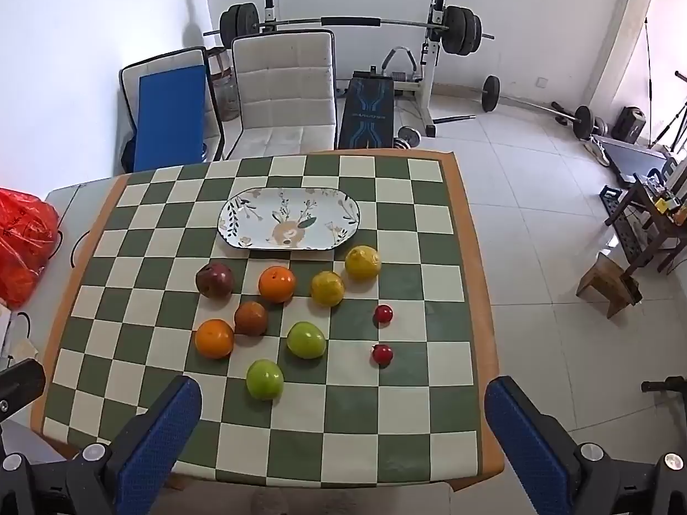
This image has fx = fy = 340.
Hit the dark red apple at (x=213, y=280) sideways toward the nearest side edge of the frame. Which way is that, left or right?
left
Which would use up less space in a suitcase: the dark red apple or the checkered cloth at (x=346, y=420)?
the dark red apple
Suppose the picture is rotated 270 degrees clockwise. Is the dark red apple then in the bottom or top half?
bottom
